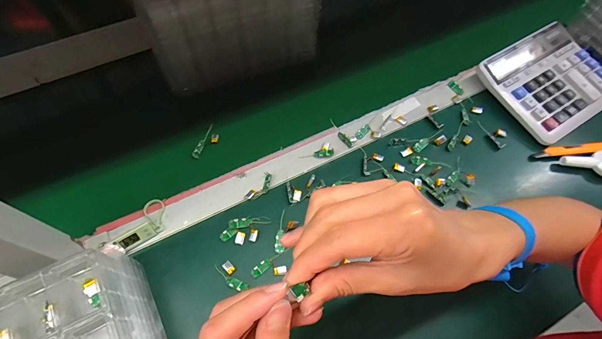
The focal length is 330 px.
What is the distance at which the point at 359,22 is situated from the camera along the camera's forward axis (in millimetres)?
1906

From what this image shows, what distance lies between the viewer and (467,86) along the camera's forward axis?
51.9cm

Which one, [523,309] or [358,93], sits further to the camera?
[358,93]

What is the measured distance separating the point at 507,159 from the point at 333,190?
38.3cm

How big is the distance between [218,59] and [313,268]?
42.3 centimetres

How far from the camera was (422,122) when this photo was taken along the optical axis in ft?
1.638

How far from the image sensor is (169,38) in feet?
1.450

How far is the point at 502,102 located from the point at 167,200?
504 millimetres

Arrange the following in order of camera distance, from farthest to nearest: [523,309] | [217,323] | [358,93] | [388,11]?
1. [358,93]
2. [388,11]
3. [523,309]
4. [217,323]

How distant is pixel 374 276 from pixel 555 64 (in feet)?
1.719

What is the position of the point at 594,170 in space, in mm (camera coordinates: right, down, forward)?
(403, 2, 452)

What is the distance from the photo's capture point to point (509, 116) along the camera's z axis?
49.0cm

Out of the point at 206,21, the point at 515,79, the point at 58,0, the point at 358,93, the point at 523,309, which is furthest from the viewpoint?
the point at 358,93

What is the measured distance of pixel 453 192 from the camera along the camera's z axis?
0.440 metres

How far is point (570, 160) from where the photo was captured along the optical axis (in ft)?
1.487

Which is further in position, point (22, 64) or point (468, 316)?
point (22, 64)

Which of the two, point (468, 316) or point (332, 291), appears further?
point (468, 316)

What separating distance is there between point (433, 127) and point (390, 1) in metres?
1.511

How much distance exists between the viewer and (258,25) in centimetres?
48.0

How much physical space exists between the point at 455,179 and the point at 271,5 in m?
0.350

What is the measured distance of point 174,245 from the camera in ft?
1.331

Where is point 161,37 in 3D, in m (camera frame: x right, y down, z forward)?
(-0.185, -0.175, 0.435)

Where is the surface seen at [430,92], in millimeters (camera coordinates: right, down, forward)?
(207, -123, 525)
